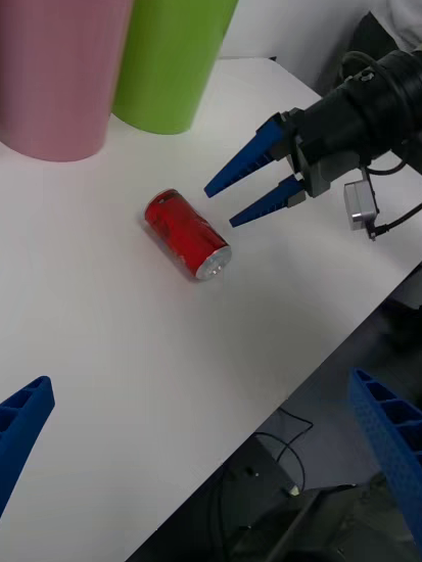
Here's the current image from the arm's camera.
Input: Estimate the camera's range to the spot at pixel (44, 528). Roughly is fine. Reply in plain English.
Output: In this image, the depth of the spot at pixel (44, 528) is roughly 28cm.
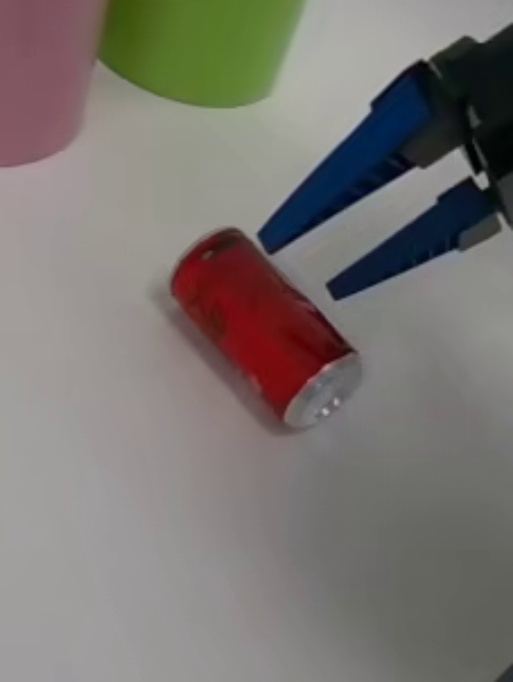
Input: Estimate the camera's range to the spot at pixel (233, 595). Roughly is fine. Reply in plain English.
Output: In this image, the depth of the spot at pixel (233, 595) is roughly 39cm.
